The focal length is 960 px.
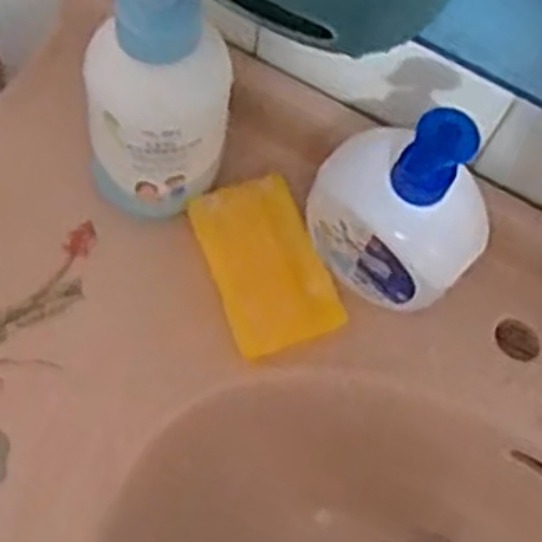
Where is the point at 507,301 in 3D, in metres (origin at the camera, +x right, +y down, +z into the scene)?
(0.142, 0.017, 0.593)

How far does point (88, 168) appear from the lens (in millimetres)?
594

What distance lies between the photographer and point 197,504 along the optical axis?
0.587 meters

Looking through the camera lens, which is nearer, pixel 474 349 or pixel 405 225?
pixel 405 225

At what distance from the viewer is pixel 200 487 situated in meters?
0.584

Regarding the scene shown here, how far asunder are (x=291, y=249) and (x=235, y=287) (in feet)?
0.141

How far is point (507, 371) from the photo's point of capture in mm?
598

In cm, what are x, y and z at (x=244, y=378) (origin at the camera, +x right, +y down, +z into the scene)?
(-1.6, 6.2, 57.4)

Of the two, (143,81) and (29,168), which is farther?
(29,168)

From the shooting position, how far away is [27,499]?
524 millimetres

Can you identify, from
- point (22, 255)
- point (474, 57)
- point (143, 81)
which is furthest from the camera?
point (22, 255)

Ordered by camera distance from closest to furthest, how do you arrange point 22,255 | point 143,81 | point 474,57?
1. point 474,57
2. point 143,81
3. point 22,255

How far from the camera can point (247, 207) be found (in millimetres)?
582

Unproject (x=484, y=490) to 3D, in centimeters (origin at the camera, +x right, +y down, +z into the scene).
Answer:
(13.0, 13.3, 61.6)

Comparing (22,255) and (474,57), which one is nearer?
(474,57)

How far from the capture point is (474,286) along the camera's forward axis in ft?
1.955

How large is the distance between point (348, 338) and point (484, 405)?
0.093 meters

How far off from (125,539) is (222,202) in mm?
201

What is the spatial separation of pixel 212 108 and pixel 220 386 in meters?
0.164

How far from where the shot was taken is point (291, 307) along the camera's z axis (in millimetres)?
576

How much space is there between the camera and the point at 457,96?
527mm

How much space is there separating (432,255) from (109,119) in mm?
190

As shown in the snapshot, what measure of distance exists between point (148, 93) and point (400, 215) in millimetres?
149
